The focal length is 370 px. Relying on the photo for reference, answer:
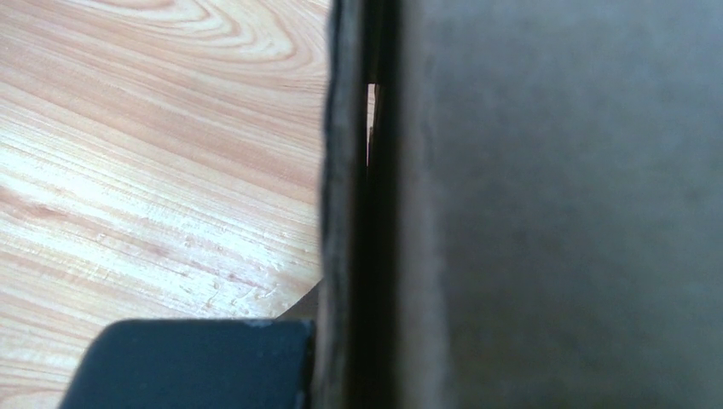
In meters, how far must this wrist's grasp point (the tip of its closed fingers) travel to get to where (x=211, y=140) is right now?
0.104

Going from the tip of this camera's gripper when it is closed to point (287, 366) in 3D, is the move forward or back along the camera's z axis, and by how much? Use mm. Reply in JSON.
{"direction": "back", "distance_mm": 118}

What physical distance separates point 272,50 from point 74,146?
110mm

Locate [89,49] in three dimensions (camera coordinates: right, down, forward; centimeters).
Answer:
(-14.0, -8.0, 18.3)

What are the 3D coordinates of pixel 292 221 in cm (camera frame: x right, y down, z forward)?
(-4.0, 0.7, 19.5)

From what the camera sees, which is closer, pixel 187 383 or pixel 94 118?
pixel 187 383

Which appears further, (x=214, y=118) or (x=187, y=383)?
(x=214, y=118)

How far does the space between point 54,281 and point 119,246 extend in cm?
3.1

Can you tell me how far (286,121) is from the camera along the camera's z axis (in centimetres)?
19.9

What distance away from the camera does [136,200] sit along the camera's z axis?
18.1cm

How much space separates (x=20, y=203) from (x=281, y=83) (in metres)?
0.137

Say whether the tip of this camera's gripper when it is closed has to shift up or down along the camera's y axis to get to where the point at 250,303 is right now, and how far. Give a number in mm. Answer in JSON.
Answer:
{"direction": "down", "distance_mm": 31}

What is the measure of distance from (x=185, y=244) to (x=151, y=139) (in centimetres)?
5.6

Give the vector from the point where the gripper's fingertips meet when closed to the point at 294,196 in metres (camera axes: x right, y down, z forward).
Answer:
(-0.038, -0.024, 0.047)

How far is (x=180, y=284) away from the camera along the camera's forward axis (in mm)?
181

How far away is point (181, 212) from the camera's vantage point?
0.185m

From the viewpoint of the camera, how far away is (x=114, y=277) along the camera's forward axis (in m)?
0.176

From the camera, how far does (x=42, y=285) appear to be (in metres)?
0.170

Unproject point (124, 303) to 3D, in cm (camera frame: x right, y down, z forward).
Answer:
(-11.7, 4.6, 17.6)

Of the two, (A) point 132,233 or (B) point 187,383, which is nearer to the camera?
(B) point 187,383

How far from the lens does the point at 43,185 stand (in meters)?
0.174

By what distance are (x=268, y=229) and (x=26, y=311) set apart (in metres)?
0.115

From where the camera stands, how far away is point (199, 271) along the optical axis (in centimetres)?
18.4

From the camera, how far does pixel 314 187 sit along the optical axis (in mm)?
198

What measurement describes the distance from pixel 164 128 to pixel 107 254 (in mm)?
68
